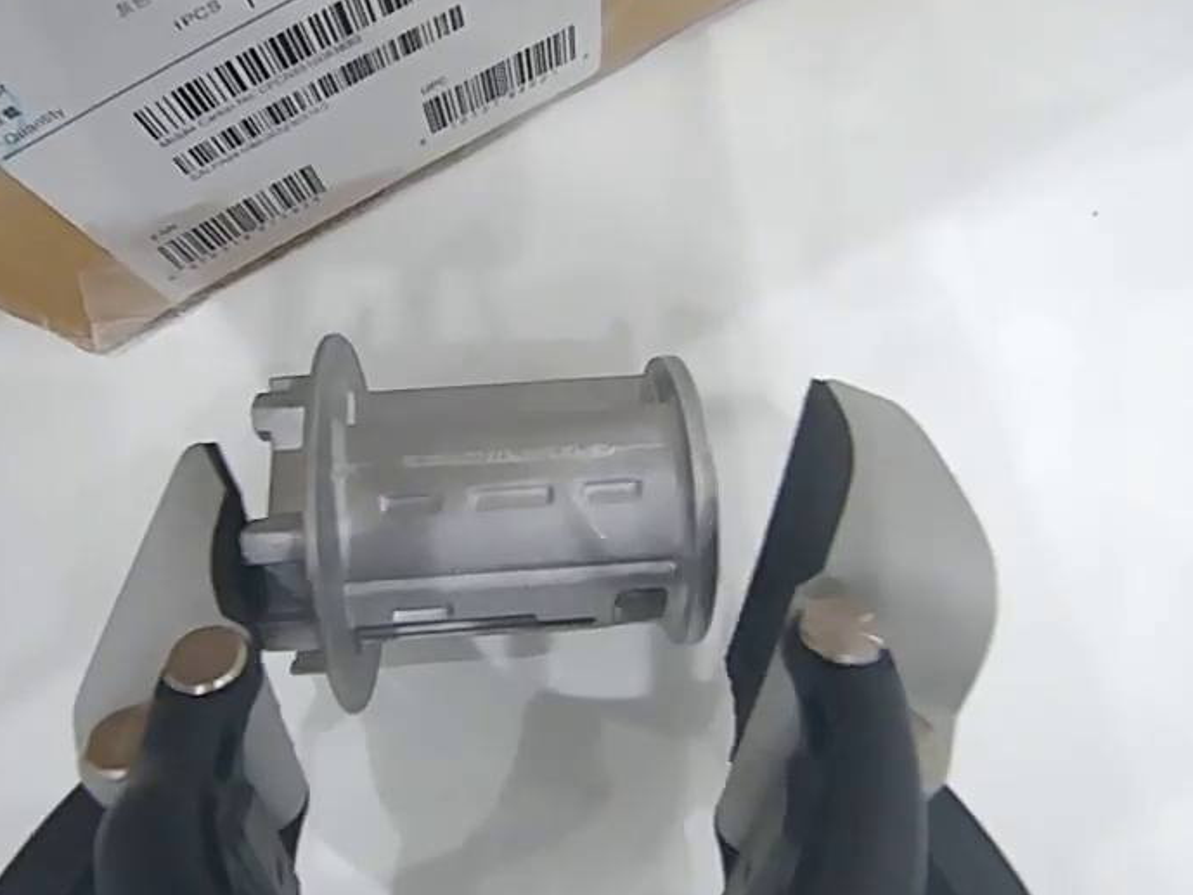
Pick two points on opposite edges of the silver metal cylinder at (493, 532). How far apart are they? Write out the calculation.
True span ≈ 6.0 cm
Edge pixels: (263, 518), (716, 546)
Span in the image = √((716 - 263)² + (546 - 518)²) = 454 px
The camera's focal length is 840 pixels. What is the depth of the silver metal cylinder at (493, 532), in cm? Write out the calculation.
Depth = focal length × true span / span in the image = 840 × 6.0 / 454 = 11.1 cm
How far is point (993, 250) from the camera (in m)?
0.167
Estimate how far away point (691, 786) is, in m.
0.151
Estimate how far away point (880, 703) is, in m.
0.071
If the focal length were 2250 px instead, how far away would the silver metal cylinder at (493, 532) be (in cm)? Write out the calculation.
Depth = focal length × true span / span in the image = 2250 × 6.0 / 454 = 29.7 cm
